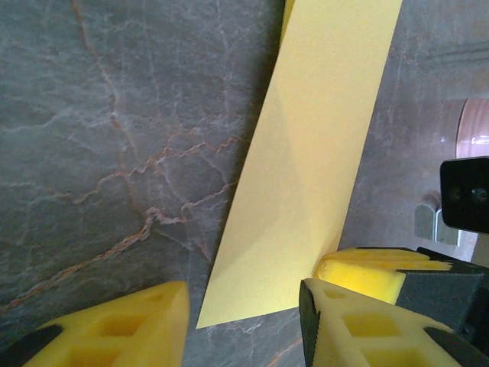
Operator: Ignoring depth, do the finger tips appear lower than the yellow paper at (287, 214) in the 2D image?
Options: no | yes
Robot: yes
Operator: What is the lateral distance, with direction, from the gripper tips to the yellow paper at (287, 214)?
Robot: right 0.019 m
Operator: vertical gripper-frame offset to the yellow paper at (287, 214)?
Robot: up 0.001 m
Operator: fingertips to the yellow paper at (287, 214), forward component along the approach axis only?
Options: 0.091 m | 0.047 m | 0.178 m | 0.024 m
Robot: 0.047 m
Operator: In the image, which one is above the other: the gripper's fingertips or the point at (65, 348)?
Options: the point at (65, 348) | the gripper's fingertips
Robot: the gripper's fingertips
